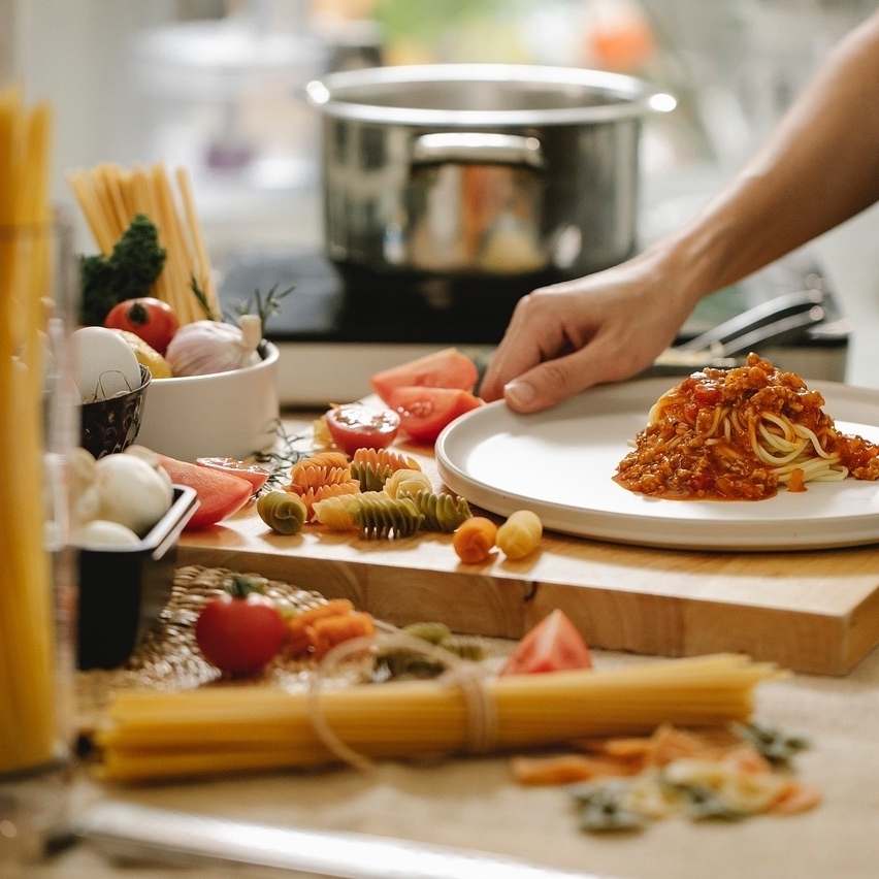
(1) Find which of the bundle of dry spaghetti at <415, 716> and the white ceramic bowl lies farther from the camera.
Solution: The white ceramic bowl.
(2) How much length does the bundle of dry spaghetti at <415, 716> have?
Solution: Roughly 0.27 metres.
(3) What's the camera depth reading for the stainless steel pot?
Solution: Roughly 1.29 metres.
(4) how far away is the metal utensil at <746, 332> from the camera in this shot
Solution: Roughly 1.29 metres.
